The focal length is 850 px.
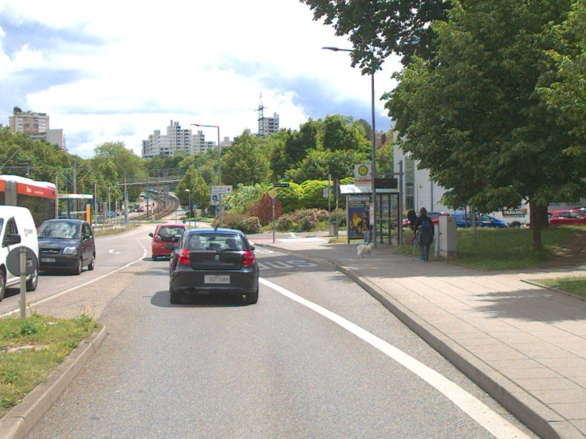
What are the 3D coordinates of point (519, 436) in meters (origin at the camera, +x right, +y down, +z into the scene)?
(1.66, 1.51, 6.20)

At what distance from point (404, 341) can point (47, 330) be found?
179 inches

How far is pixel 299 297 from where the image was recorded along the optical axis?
18.0 meters

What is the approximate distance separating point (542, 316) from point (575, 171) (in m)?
12.9

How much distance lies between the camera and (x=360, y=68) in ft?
114

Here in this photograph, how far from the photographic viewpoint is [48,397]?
6.77 metres

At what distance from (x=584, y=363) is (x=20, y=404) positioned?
535 centimetres

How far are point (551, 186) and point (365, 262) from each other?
633 cm

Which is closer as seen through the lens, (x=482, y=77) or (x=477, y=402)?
(x=477, y=402)

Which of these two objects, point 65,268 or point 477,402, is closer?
point 477,402

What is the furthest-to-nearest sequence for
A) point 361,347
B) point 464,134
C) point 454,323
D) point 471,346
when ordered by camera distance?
point 464,134, point 454,323, point 361,347, point 471,346

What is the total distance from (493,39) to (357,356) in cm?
1521

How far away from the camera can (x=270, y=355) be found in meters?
10.0

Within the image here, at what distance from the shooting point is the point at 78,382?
8.13 m

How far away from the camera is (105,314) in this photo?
1446cm

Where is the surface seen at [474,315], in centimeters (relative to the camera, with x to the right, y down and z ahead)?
(268, 136, 1255)

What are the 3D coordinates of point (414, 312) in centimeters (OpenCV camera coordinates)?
(191, 139, 1327)

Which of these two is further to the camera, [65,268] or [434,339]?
[65,268]

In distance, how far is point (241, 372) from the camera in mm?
8793

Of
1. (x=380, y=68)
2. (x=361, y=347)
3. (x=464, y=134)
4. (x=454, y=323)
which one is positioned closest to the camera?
(x=361, y=347)

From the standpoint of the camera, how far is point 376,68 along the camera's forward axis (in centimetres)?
3364

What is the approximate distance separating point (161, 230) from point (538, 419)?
2785 centimetres

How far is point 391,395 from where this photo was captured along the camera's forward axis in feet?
25.2
